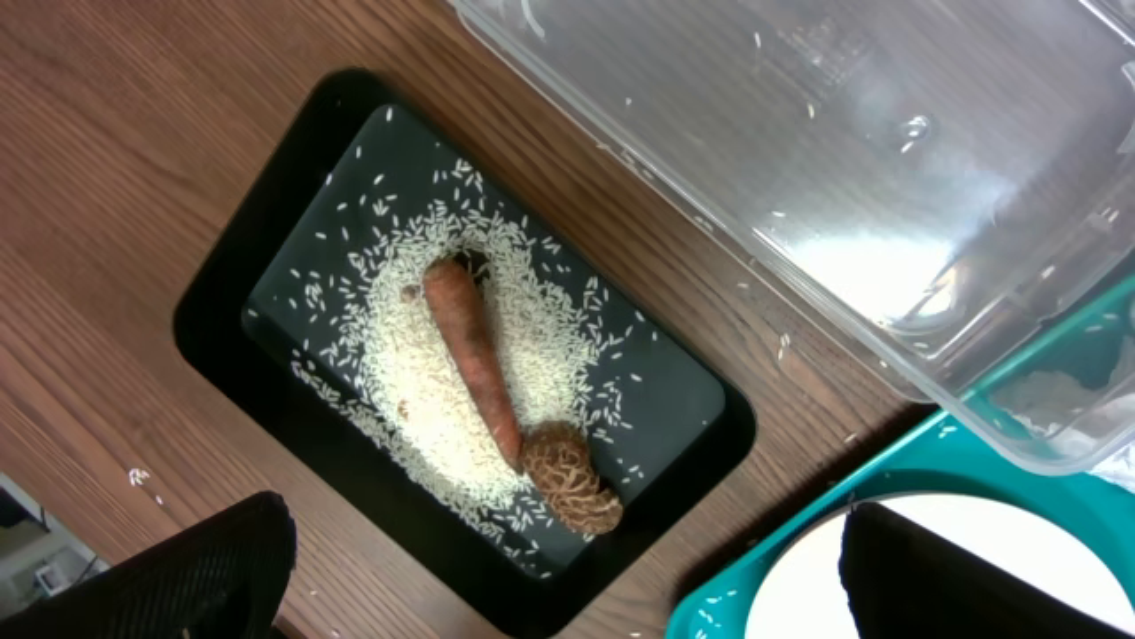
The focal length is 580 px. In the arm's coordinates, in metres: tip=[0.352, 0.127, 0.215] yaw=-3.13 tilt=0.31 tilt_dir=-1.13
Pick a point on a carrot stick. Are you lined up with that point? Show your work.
Carrot stick: pixel (451, 291)
Going straight down, the gripper lands at: (621, 315)
Error right in the picture ~ -0.086 m
Error up in the picture ~ 0.013 m
Picture right, in the arm's axes = (cos(yaw), sin(yaw)) = (cos(-3.13), sin(-3.13)) = (-1.000, -0.012)
Picture up, in the arm's axes = (-sin(yaw), cos(yaw)) = (0.012, -1.000)
Move = error right * picture right + error up * picture up = -0.086 * (-1.000, -0.012) + 0.013 * (0.012, -1.000) = (0.086, -0.012) m
Goal = tip + move = (0.352, 0.127) + (0.086, -0.012) = (0.438, 0.115) m
Length of the move = sqrt(0.086**2 + (-0.012)**2) = 0.087 m
Lined up (within 0.02 m)? 0.087 >= 0.02, so no
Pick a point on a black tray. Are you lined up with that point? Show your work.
Black tray: pixel (529, 574)
Going straight down, the gripper lands at: (621, 315)
Error right in the picture ~ -0.051 m
Error up in the picture ~ -0.160 m
Picture right, in the arm's axes = (cos(yaw), sin(yaw)) = (cos(-3.13), sin(-3.13)) = (-1.000, -0.012)
Picture up, in the arm's axes = (-sin(yaw), cos(yaw)) = (0.012, -1.000)
Move = error right * picture right + error up * picture up = -0.051 * (-1.000, -0.012) + (-0.160) * (0.012, -1.000) = (0.049, 0.161) m
Goal = tip + move = (0.352, 0.127) + (0.049, 0.161) = (0.401, 0.288) m
Length of the move = sqrt(0.049**2 + 0.161**2) = 0.168 m
Lined up (within 0.02 m)? 0.168 >= 0.02, so no
